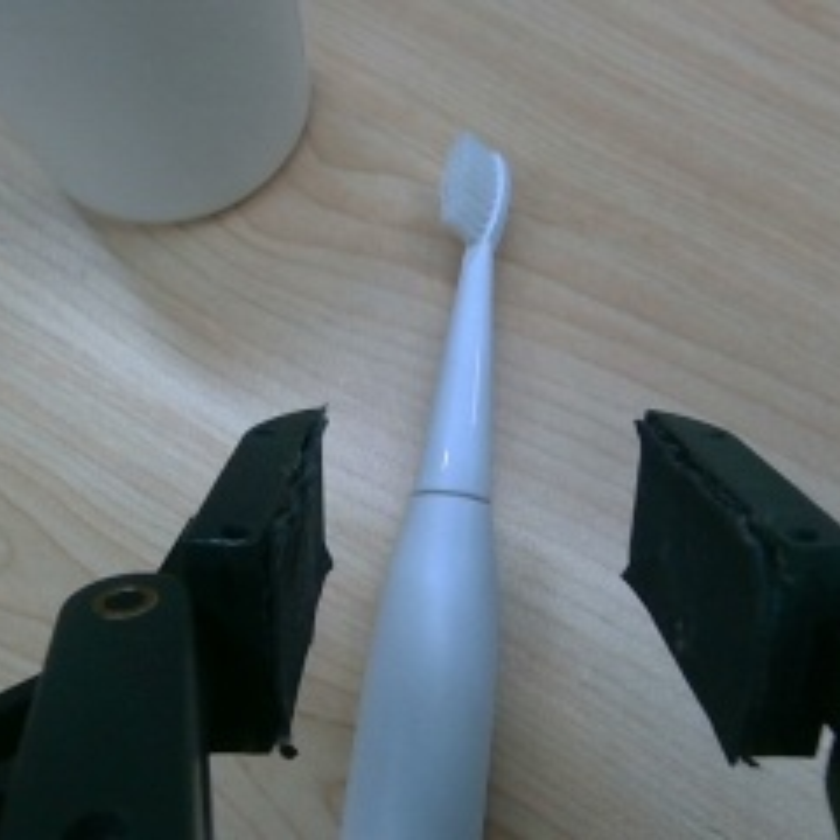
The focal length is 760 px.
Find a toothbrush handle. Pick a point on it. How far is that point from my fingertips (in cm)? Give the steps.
Where the fingertips would meet: at (475, 463), depth: about 11.2 cm
Toothbrush handle: at (418, 768), depth: about 13.0 cm
Ahead = object depth - fingertip depth = 13.0 - 11.2 = 1.8 cm
Right of the fingertips: about -0.8 cm
Down from the fingertips: about 5.3 cm
Total distance = sqrt(ahead^2 + right^2 + down^2) = sqrt(1.8^2 + (-0.8)^2 + 5.3^2) = 5.7 cm
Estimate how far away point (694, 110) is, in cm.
19.1
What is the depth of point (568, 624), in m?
0.15
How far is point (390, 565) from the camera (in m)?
0.15
